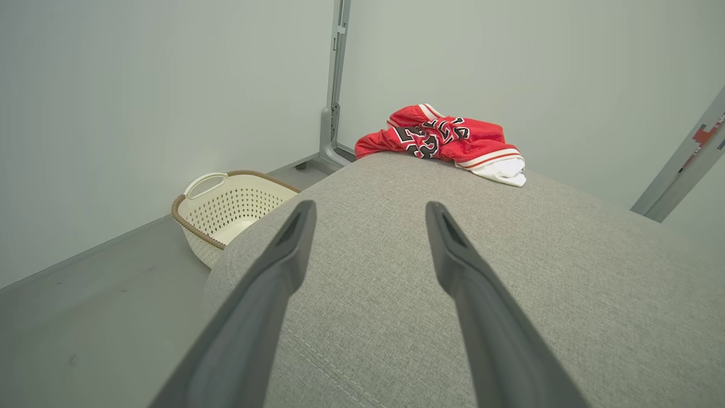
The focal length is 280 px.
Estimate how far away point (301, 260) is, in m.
0.085
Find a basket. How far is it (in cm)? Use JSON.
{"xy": [231, 207], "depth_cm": 73.7}
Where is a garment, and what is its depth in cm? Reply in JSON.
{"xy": [442, 138], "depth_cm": 46.0}
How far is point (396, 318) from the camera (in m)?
0.233
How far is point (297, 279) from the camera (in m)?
0.083
